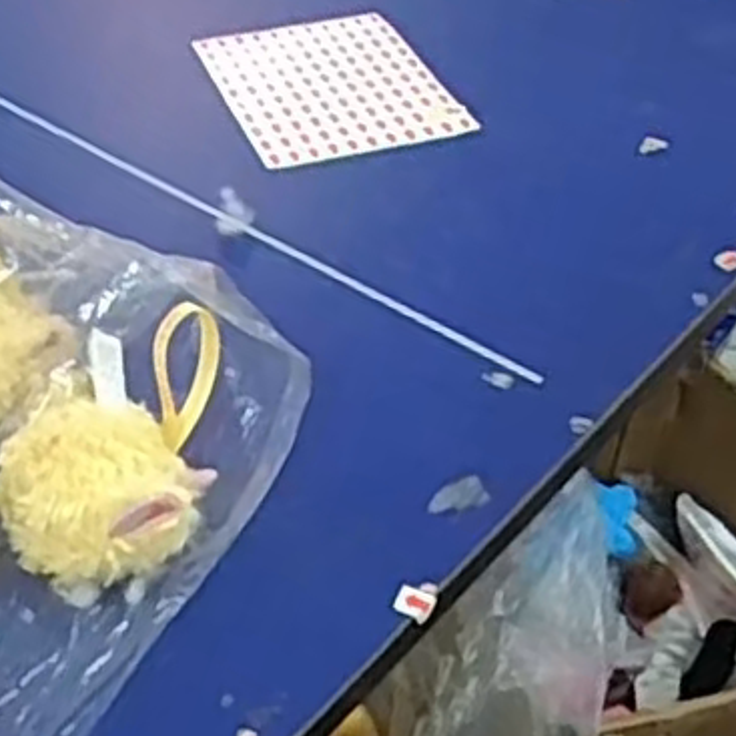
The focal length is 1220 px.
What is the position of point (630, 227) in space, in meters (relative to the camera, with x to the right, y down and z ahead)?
(0.106, -0.057, 0.501)

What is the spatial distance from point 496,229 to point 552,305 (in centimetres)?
4.8

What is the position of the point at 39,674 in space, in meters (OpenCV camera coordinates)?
(-0.090, 0.084, 0.329)

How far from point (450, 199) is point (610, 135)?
0.302 ft

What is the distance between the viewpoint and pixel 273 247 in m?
0.480

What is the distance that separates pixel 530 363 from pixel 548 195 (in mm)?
106

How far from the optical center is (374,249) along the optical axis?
0.480 metres

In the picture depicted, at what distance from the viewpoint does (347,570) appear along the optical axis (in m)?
0.361

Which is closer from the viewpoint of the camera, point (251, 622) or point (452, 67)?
point (251, 622)

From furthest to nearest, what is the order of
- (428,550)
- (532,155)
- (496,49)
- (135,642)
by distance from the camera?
(496,49)
(532,155)
(428,550)
(135,642)

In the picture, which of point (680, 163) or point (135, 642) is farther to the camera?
point (680, 163)

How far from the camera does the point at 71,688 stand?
0.326 metres

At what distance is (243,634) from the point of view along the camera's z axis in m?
0.340

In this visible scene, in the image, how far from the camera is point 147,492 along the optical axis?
33.8 centimetres

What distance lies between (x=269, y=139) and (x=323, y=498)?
0.214 m

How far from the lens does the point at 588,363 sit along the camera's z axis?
43.7 centimetres

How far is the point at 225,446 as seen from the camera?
0.380m

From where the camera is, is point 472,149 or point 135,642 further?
point 472,149

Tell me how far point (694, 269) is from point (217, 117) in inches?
8.74

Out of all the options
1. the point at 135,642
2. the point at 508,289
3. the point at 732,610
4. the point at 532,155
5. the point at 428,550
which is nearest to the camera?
the point at 135,642

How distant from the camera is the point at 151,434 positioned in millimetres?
357

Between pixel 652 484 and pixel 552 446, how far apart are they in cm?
61.0

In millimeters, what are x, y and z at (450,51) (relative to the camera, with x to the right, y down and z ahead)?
(39, -150, 586)
